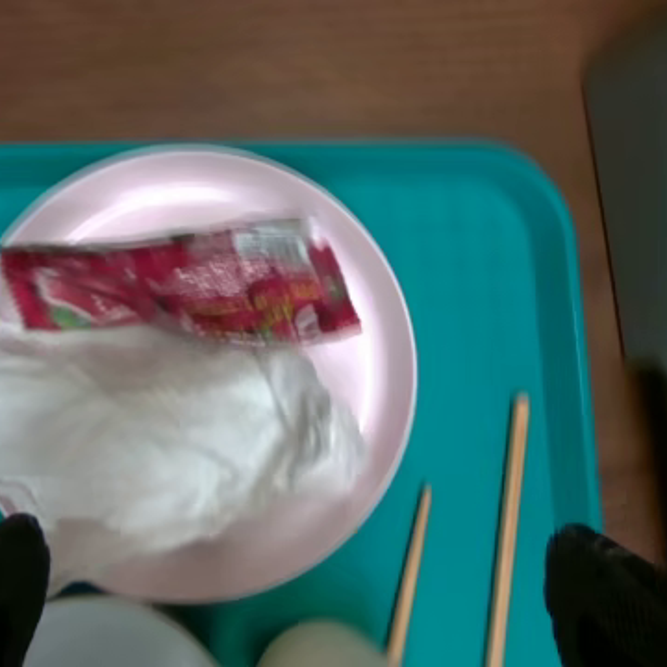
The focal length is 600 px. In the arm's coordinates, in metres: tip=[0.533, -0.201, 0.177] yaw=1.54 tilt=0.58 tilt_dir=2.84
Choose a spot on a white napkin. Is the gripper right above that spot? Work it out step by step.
White napkin: pixel (136, 428)
Going straight down, the gripper lands at: (236, 463)
Offset right in the picture ≈ -0.035 m
Offset up in the picture ≈ 0.012 m
Picture right, in the arm's axes = (cos(yaw), sin(yaw)) = (cos(1.54), sin(1.54)) = (0.031, 1.000)
Picture up, in the arm's axes = (-sin(yaw), cos(yaw)) = (-1.000, 0.031)
Move = offset right * picture right + offset up * picture up = -0.035 * (0.031, 1.000) + 0.012 * (-1.000, 0.031) = (-0.013, -0.035) m
Target = tip + move = (0.533, -0.201) + (-0.013, -0.035) = (0.520, -0.236) m
Length of the move = sqrt((-0.013)^2 + (-0.035)^2) = 0.037 m
Lined up (within 0.02 m)? 0.037 >= 0.02, so no
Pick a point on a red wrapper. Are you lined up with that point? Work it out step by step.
Red wrapper: pixel (243, 284)
Going straight down, the gripper lands at: (236, 463)
Offset right in the picture ≈ 0.003 m
Offset up in the picture ≈ 0.069 m
Picture right, in the arm's axes = (cos(yaw), sin(yaw)) = (cos(1.54), sin(1.54)) = (0.031, 1.000)
Picture up, in the arm's axes = (-sin(yaw), cos(yaw)) = (-1.000, 0.031)
Move = offset right * picture right + offset up * picture up = 0.003 * (0.031, 1.000) + 0.069 * (-1.000, 0.031) = (-0.069, 0.005) m
Target = tip + move = (0.533, -0.201) + (-0.069, 0.005) = (0.464, -0.196) m
Length of the move = sqrt((-0.069)^2 + 0.005^2) = 0.069 m
Lined up (within 0.02 m)? 0.069 >= 0.02, so no
